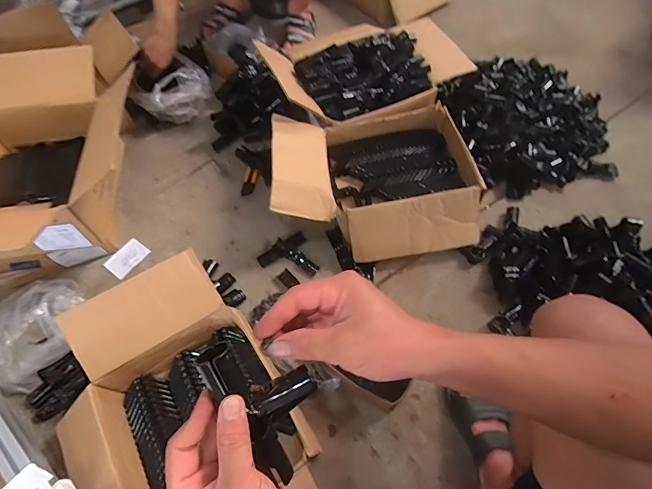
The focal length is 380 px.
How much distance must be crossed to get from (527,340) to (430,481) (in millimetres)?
532

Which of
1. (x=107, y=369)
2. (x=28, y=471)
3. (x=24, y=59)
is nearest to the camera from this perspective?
(x=28, y=471)

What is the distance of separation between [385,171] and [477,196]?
0.780ft

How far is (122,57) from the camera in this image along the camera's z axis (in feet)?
3.55

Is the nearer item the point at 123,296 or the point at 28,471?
the point at 28,471

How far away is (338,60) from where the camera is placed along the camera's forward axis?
999 millimetres

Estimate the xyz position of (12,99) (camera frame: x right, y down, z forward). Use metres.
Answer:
(-0.718, -0.332, 0.869)

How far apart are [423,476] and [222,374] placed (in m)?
0.59

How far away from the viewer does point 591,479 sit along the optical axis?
1.225ft

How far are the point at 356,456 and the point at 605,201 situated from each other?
0.88 metres

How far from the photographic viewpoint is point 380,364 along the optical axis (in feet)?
0.96

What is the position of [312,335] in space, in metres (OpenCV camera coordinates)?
(-0.011, 0.074, 0.309)

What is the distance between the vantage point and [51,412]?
75.9cm

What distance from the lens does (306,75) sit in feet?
3.28

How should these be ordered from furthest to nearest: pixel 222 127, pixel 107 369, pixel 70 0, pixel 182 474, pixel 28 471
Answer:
1. pixel 70 0
2. pixel 222 127
3. pixel 107 369
4. pixel 28 471
5. pixel 182 474

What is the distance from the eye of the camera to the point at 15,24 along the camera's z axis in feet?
3.60

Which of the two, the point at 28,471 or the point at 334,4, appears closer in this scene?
the point at 28,471

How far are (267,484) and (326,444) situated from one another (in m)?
0.49

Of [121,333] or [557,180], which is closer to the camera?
[121,333]

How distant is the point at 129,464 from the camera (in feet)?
2.16

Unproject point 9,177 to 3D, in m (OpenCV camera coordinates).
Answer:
(-0.752, -0.159, 0.903)

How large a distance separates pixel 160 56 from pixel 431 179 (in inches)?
35.94

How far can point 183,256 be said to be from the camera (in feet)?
2.44
